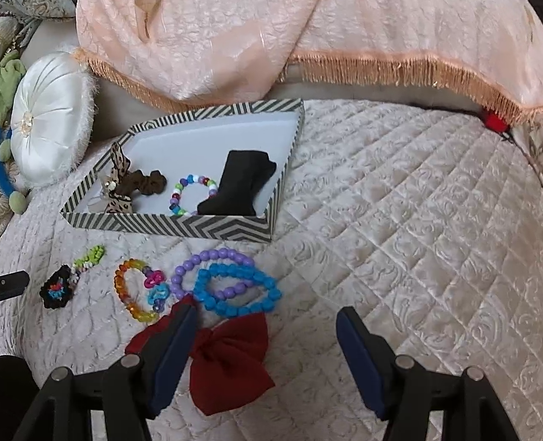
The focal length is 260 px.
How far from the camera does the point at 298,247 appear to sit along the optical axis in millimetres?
219

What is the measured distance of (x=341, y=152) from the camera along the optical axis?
29.6 centimetres

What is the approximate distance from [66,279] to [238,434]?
0.253 metres

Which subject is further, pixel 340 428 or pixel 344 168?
pixel 344 168

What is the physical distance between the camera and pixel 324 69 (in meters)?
0.355

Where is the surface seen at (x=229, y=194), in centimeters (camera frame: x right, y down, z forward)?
(-3.7, -2.3, 22.6)

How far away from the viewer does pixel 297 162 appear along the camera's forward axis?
298 mm

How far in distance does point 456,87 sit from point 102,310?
0.573m

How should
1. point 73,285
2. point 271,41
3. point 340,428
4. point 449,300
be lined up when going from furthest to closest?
point 271,41, point 73,285, point 449,300, point 340,428

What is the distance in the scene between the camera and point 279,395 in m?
0.139

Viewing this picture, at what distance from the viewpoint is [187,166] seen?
335 mm

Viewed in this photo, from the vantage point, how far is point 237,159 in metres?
0.270

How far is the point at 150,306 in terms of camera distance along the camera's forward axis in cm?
20.3

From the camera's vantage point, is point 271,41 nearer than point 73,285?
No

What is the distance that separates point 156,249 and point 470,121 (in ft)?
1.712

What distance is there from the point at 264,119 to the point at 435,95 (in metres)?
0.302

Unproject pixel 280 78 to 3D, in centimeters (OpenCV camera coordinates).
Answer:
(1.6, -23.8, 38.6)

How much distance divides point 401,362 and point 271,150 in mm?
285

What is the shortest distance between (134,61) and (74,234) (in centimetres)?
36.1

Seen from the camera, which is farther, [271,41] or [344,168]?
[271,41]

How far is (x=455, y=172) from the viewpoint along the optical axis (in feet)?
0.794

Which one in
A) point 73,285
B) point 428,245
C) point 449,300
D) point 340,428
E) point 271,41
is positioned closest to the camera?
point 340,428

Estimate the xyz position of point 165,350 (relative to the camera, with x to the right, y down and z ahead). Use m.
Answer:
(-0.037, 0.045, 0.076)
